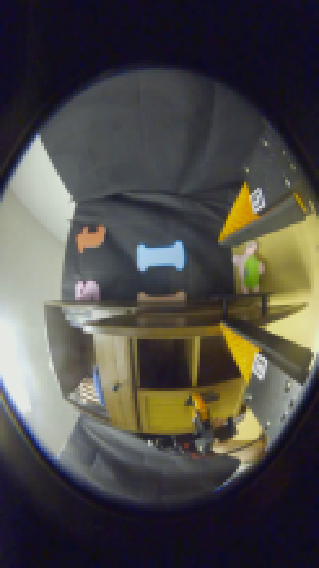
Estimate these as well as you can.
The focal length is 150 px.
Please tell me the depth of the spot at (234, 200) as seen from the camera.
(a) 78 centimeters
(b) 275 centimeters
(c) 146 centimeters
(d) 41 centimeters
a
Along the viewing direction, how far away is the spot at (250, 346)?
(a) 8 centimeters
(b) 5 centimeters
a
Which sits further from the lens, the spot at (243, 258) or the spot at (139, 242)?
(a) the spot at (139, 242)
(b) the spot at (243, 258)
a
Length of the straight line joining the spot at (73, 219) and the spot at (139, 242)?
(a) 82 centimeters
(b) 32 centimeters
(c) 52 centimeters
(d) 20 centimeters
a
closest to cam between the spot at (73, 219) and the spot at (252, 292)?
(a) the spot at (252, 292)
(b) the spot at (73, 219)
a
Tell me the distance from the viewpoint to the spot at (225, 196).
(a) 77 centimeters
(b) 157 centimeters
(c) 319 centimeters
a
